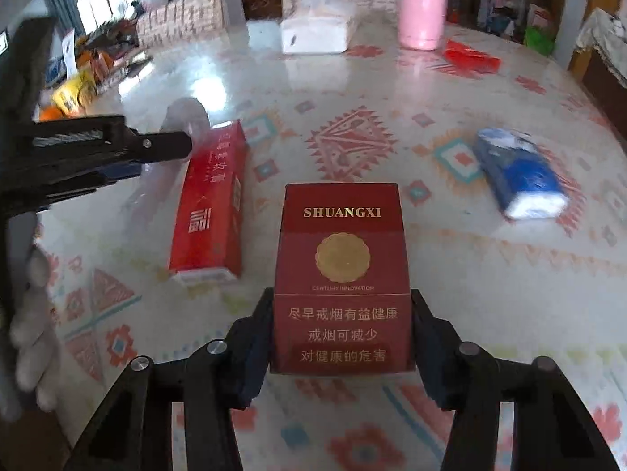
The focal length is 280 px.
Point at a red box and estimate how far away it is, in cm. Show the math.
Location: (341, 294)
Endpoints: (275, 280), (408, 278)
Span in pixels = sqrt((408 - 275)**2 + (280 - 278)**2) = 133 px
Physical span ~ 5.0 cm
Distance from the camera = focal length * physical span / span in pixels = 280 * 5.0 / 133 = 10.5 cm
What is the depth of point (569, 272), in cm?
14.1
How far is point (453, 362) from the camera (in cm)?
6.8
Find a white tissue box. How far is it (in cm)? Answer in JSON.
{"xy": [301, 33], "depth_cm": 30.9}
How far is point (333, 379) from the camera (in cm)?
12.2
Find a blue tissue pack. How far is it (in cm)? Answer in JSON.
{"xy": [527, 189], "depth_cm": 15.1}
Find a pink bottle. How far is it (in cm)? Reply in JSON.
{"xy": [425, 36], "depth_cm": 31.2}
